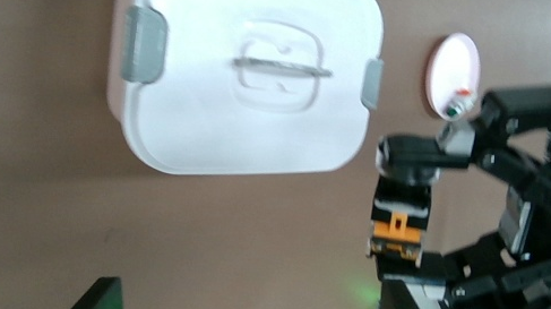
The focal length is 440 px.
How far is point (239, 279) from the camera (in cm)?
70.9
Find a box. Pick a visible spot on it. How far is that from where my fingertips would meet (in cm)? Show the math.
Where the fingertips would meet: pixel (250, 303), depth ~ 16.4 cm
Box: pixel (252, 52), depth ~ 45.8 cm
Ahead = object depth - fingertip depth = 45.8 - 16.4 = 29.4 cm
Right of the fingertips ~ -1.6 cm
Down from the fingertips ~ -15.1 cm
Straight-line distance = sqrt(ahead**2 + right**2 + down**2) = sqrt(29.4**2 + (-1.6)**2 + (-15.1)**2) = 33.1 cm
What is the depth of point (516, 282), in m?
0.23
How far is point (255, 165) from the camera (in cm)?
49.1
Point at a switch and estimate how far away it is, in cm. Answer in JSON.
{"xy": [399, 225], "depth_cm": 22.3}
